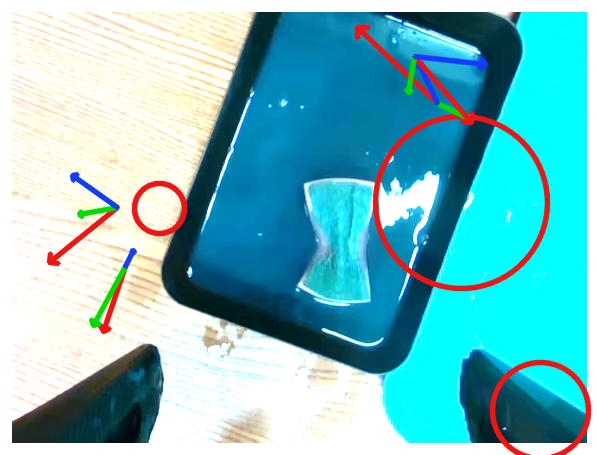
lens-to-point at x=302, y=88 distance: 30.6cm
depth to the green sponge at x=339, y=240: 28.8cm
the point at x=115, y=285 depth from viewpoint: 31.5cm
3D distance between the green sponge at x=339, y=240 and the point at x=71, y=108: 23.7cm
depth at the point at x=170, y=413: 31.6cm
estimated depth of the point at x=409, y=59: 30.3cm
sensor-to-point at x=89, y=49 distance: 31.3cm
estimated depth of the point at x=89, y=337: 31.6cm
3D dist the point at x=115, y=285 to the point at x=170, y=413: 11.3cm
